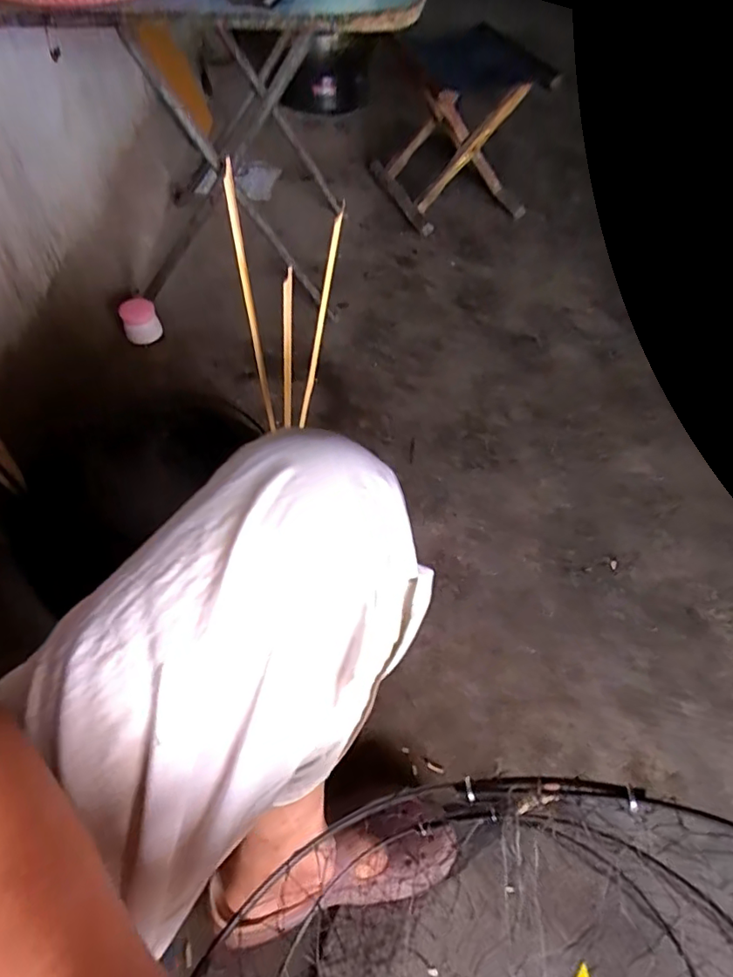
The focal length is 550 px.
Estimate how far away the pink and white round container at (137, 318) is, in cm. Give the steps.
Opposite edges: (131, 297), (150, 345)
True size ≈ 9.2 cm
Apparent size = √((150 - 131)² + (345 - 297)²) = 52 px
Distance from the camera = focal length × true size / apparent size = 550 × 9.2 / 52 = 97.3 cm
